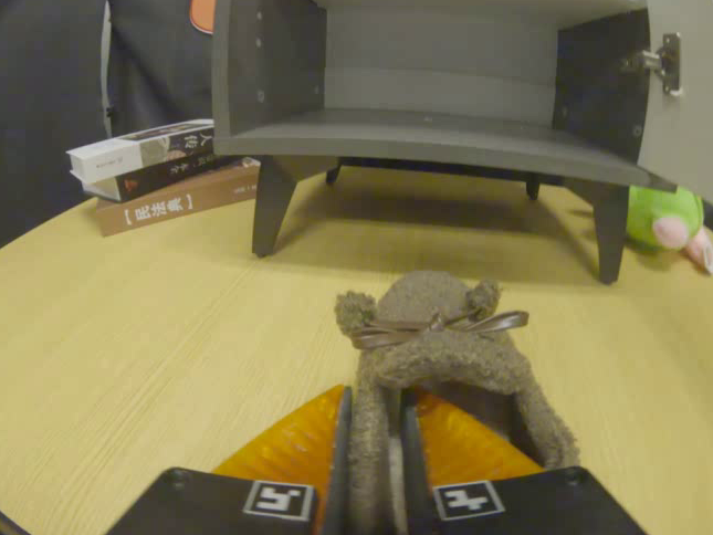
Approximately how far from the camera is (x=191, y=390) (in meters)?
0.174

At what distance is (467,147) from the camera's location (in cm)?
21.3

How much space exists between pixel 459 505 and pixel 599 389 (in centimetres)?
16.2

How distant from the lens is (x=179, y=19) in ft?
1.798

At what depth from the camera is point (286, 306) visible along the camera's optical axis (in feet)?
0.813

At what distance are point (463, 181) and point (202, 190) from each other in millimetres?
384

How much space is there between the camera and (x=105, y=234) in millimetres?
368

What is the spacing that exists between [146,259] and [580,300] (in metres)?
0.392

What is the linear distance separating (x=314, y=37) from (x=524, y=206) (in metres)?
0.370

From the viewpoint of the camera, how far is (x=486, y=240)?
347mm

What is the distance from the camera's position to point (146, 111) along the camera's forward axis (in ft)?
2.233

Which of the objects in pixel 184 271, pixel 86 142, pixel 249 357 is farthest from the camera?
pixel 86 142

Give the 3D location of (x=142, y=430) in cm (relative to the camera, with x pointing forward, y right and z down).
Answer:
(14.5, -11.1, 9.7)

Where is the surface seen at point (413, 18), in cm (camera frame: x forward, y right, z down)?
(35.9, 7.0, -37.1)

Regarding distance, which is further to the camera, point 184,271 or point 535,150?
point 184,271

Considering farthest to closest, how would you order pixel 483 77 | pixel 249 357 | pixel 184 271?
pixel 483 77
pixel 184 271
pixel 249 357

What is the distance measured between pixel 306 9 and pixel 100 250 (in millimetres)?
394

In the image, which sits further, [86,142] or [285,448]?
[86,142]

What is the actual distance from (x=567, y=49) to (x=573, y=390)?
44.6cm

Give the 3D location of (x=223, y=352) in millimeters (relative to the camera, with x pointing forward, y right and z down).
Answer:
(204, -80, 59)

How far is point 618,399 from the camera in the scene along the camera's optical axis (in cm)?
15.7

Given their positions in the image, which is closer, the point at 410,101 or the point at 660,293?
the point at 660,293

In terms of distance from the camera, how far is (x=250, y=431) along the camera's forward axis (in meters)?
0.153
